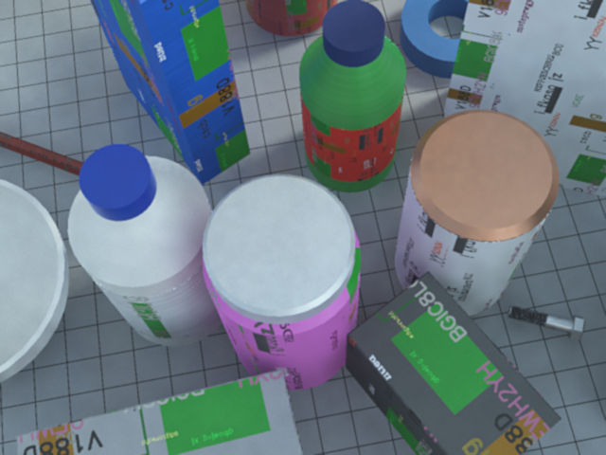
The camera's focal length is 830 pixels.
- the jar near x=284, y=277 distance to camera (inches): 13.2
- the point at x=546, y=116 distance from lens (inches): 17.0
- distance between the bottle near x=145, y=242 and the can near x=474, y=204 (inches): 5.7
